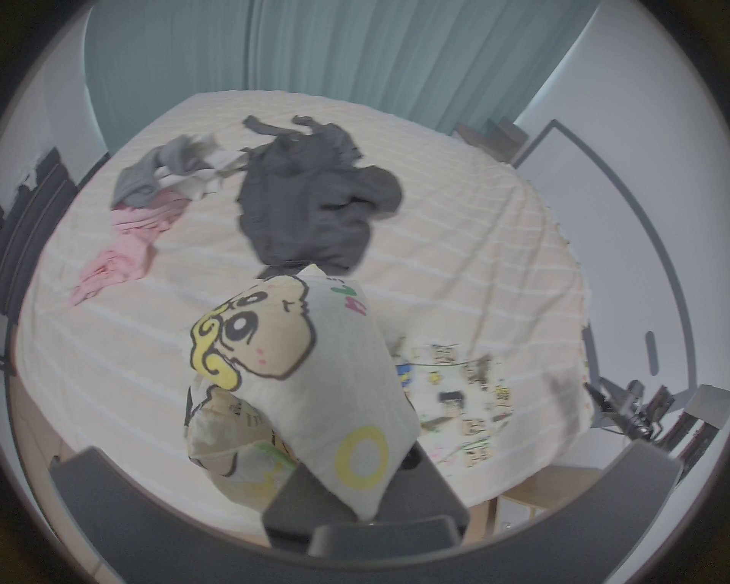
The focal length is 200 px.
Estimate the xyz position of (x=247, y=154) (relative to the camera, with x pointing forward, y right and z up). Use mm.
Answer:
(366, -279, 329)

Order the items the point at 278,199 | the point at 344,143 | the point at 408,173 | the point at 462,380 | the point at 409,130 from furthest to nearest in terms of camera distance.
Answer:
the point at 409,130
the point at 408,173
the point at 344,143
the point at 462,380
the point at 278,199

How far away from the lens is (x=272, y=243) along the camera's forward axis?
9.74 inches

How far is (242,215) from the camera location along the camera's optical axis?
0.242 metres

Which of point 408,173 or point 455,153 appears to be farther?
point 455,153

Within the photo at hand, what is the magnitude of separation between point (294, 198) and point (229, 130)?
529 millimetres

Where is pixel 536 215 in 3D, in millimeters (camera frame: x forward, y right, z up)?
(530, 607, 273)

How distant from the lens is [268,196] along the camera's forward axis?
0.248 m

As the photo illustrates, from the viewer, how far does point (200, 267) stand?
0.876 feet

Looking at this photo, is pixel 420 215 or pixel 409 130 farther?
pixel 409 130

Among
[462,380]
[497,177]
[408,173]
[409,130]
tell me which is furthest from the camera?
[409,130]

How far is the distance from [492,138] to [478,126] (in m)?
0.146

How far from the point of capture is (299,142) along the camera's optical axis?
344 mm

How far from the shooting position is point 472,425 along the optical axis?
25.9 centimetres

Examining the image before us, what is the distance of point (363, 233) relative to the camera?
0.333 m

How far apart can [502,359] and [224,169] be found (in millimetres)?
733

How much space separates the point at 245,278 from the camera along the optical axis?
0.282 meters

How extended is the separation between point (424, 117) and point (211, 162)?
1.357m

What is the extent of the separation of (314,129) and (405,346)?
0.664 metres

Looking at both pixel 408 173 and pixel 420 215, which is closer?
pixel 420 215

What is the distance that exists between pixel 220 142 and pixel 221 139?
2.0cm

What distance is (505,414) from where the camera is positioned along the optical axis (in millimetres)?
276

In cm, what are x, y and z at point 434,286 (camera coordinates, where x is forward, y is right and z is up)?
(37.5, 13.8, 1.2)
